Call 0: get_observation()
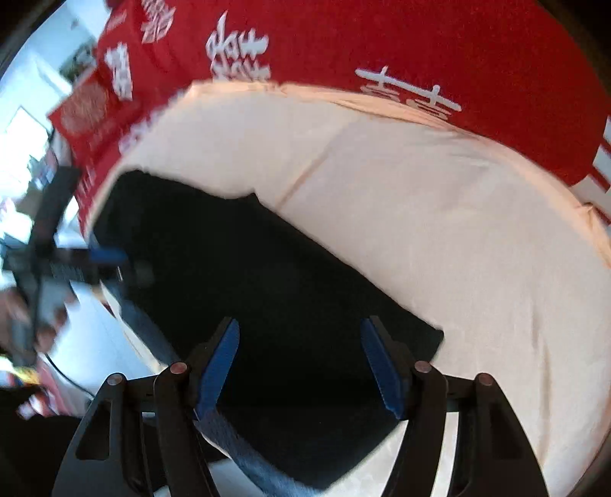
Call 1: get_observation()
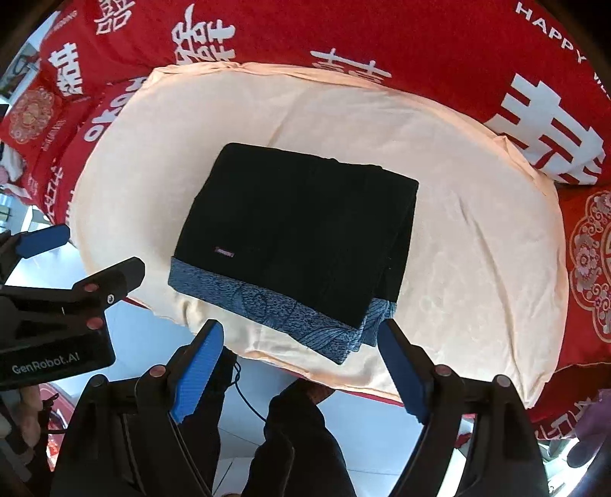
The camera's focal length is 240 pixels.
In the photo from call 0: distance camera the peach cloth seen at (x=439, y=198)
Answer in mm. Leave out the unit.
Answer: 198
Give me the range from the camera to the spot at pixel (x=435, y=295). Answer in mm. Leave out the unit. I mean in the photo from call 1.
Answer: 275
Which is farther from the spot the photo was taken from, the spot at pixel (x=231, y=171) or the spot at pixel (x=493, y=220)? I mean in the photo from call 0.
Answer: spot at pixel (x=231, y=171)
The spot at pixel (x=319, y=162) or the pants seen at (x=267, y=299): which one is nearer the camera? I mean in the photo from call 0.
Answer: pants seen at (x=267, y=299)
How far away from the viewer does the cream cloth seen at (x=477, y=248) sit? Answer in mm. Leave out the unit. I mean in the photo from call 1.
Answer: 291
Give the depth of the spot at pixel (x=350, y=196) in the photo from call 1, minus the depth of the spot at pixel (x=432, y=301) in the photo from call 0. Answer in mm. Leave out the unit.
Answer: 64
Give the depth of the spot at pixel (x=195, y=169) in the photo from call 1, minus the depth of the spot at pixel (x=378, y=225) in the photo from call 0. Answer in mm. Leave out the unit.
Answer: 137
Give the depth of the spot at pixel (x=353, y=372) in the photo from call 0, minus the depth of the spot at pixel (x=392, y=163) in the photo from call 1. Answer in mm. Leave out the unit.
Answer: -163
